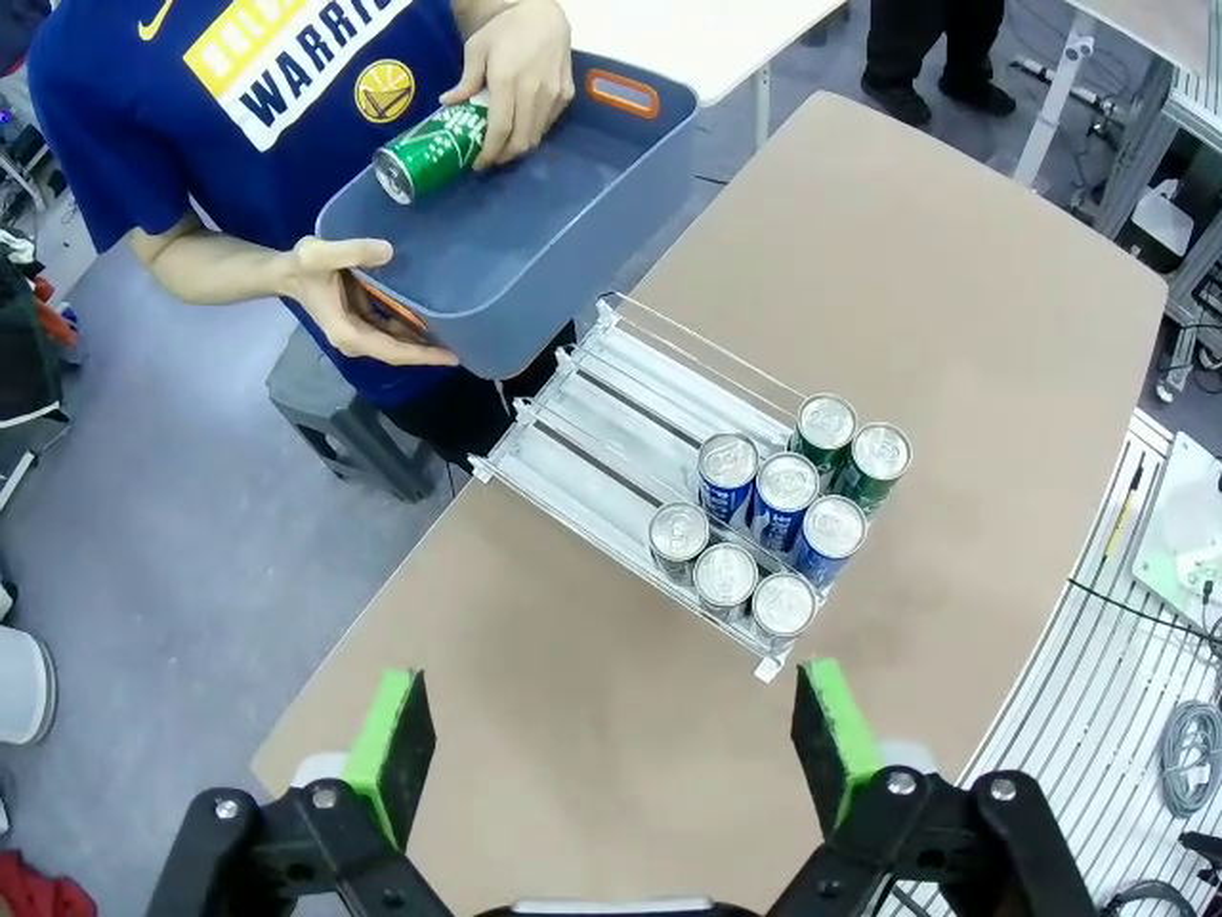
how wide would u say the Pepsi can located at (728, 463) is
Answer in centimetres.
About 4.6 centimetres, judging by the image.
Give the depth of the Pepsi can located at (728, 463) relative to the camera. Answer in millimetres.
Close to 563 millimetres.
